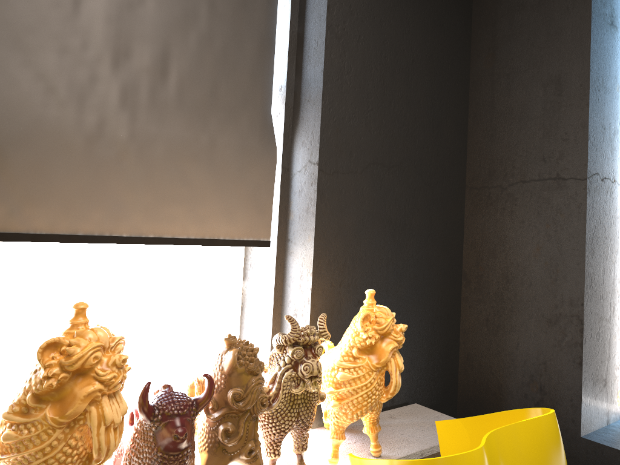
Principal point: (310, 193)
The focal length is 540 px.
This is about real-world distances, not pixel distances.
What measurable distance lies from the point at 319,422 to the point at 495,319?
1127mm

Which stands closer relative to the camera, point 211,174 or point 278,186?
point 211,174

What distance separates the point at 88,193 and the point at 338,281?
1142 mm

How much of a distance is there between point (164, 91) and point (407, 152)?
4.17ft

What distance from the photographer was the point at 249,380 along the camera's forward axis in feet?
5.38

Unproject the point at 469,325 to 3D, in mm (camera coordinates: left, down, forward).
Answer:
(-895, 739, 3003)

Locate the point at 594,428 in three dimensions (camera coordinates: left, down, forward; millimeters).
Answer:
(-1374, 1132, 2583)

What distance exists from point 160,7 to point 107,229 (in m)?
0.92

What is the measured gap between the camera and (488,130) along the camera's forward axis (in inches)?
118

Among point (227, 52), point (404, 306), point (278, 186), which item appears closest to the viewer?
point (227, 52)

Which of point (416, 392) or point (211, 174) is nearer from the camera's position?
point (211, 174)

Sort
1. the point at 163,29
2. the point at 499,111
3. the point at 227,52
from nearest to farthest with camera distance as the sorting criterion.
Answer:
1. the point at 163,29
2. the point at 227,52
3. the point at 499,111

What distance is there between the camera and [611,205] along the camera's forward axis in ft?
8.95

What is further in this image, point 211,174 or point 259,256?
point 259,256

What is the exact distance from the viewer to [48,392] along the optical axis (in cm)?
129

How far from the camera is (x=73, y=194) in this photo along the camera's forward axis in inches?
77.1

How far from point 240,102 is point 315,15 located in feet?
1.82

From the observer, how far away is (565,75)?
2.69 meters

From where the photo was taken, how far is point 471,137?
3.09 meters

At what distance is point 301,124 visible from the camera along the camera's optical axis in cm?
252

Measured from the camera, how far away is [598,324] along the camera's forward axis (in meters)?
2.62

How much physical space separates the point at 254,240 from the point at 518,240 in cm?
140

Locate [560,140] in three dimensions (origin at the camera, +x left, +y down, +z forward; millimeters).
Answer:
(-1253, -265, 2681)
